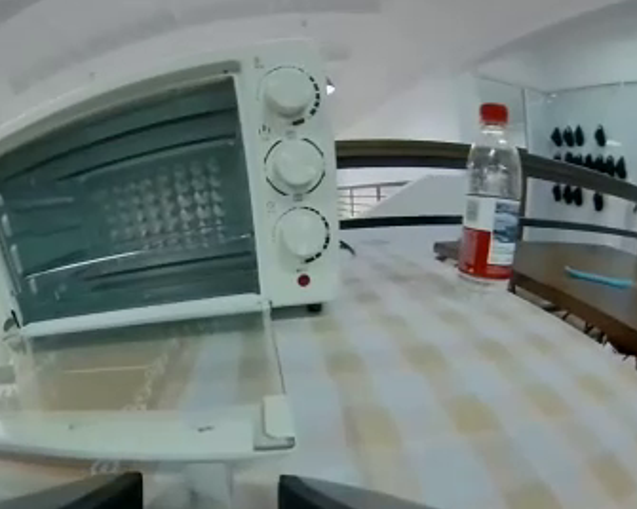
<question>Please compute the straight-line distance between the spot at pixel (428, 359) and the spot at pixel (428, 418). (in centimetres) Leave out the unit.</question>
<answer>7.4</answer>
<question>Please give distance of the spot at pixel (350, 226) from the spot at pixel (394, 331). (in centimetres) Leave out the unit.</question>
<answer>67.5</answer>
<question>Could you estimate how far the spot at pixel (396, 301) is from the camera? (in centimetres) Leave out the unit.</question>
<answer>37.4</answer>
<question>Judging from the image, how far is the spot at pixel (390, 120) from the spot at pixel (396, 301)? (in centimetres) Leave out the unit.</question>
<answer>496.7</answer>
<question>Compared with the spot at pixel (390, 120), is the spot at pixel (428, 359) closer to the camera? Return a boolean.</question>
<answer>True</answer>
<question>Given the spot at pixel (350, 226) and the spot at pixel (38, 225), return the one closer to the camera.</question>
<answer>spot at pixel (38, 225)</answer>
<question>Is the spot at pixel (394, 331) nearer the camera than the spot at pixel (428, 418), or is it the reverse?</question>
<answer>spot at pixel (428, 418)</answer>
